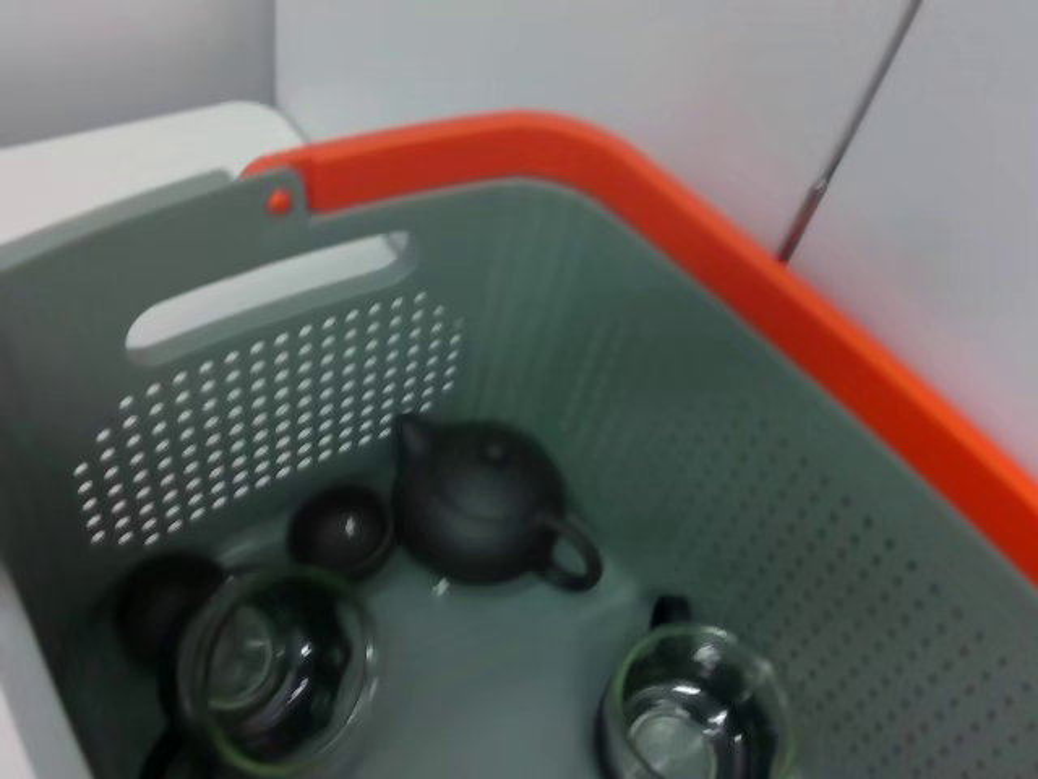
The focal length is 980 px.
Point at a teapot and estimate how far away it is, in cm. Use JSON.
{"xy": [484, 502], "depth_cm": 44.9}
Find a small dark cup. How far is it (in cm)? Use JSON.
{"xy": [343, 526], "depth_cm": 44.5}
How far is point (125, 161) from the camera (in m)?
0.616
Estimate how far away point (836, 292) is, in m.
0.374
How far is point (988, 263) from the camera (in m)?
0.323
